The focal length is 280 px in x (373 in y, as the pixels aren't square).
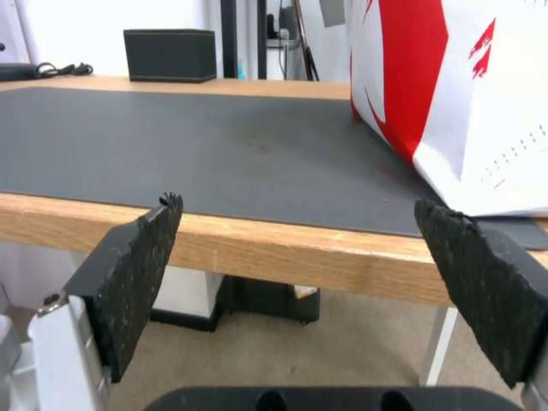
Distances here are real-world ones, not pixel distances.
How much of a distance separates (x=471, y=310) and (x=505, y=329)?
12mm

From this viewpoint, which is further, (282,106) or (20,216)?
(282,106)

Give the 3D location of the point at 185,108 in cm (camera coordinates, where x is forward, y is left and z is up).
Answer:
(47.9, 15.5, 12.7)

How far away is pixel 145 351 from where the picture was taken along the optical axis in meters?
1.10

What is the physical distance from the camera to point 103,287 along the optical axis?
0.07m

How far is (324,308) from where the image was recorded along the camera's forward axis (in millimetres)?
1270

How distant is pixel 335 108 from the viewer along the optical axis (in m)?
0.49

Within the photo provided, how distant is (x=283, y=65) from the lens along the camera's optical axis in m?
1.92

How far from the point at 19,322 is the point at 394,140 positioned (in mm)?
1646

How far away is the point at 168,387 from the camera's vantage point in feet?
3.24

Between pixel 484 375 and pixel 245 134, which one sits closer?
pixel 245 134

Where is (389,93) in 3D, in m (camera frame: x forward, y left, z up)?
(0.237, -0.097, 0.072)

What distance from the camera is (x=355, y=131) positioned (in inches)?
14.90

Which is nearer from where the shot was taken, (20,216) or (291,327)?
(20,216)

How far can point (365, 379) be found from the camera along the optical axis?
1015 mm

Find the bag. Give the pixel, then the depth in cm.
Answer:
(474,102), 18.3 cm

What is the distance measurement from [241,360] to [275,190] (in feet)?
3.13

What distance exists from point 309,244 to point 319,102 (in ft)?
1.30
